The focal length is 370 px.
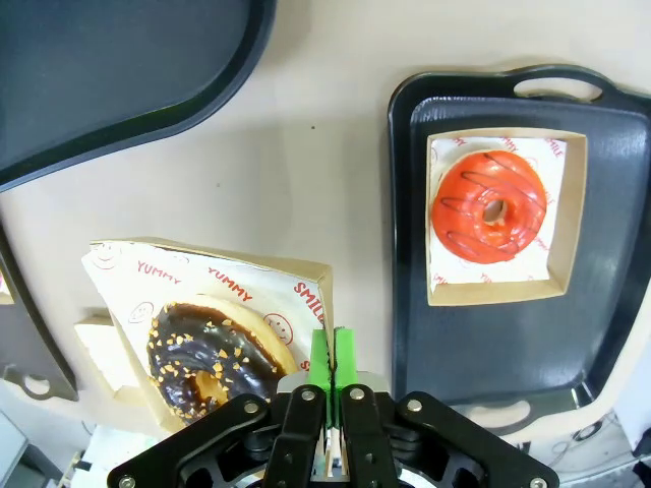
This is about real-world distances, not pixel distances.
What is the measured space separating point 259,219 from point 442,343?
0.22 m

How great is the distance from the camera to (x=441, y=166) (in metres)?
0.26

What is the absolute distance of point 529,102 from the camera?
24.8cm

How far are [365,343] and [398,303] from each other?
0.240 ft

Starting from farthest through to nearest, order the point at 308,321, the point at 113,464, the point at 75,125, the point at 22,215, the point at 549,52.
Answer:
the point at 113,464
the point at 22,215
the point at 75,125
the point at 549,52
the point at 308,321

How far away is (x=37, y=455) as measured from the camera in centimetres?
293.0

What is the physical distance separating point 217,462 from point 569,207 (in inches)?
12.15

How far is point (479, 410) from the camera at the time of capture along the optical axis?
41.4 centimetres

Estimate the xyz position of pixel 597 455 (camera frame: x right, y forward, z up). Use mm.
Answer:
(2075, 1956, -1561)

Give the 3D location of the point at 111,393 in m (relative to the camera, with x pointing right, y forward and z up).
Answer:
(-0.313, 0.447, -0.206)

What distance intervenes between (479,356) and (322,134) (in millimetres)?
284

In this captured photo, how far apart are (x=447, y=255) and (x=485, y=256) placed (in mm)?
34

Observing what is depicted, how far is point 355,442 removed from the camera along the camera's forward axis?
8.5cm

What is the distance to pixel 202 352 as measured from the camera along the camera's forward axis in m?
0.15

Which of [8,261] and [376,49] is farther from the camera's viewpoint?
[8,261]

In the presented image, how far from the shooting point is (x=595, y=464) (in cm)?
202.0

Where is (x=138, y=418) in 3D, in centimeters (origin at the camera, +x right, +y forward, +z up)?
(-30.6, 50.8, -27.2)

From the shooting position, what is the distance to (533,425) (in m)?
0.44

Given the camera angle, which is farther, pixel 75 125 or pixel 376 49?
pixel 75 125

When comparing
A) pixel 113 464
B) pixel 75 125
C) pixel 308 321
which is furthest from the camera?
pixel 113 464

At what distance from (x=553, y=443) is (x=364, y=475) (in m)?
2.59

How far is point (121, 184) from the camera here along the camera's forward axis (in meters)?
0.32

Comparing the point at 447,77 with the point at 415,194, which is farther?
the point at 415,194
